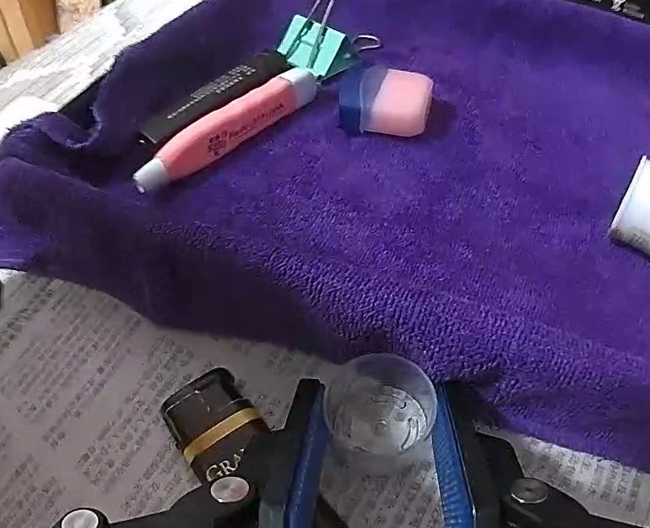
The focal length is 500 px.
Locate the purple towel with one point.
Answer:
(491, 173)

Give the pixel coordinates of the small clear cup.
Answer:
[382, 413]

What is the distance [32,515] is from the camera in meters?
0.11

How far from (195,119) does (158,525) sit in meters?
0.17

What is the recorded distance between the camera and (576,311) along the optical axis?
5.23 inches

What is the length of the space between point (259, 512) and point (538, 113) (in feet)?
0.64

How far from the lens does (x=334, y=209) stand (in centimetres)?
16.9

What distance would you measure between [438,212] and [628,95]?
0.439ft

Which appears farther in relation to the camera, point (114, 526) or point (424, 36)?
point (424, 36)

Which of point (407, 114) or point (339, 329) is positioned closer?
point (339, 329)

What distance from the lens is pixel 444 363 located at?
0.10 meters

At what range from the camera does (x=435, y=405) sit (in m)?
0.11

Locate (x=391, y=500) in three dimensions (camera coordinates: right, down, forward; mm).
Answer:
(15, 58, 111)

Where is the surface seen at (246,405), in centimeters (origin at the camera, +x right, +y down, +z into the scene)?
(-2.1, 3.6, 12.3)

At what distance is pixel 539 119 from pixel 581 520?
17.3 centimetres

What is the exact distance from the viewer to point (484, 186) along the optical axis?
0.17 meters

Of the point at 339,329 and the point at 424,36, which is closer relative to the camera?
the point at 339,329

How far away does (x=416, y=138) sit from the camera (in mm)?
190

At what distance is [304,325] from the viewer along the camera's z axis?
0.393 ft
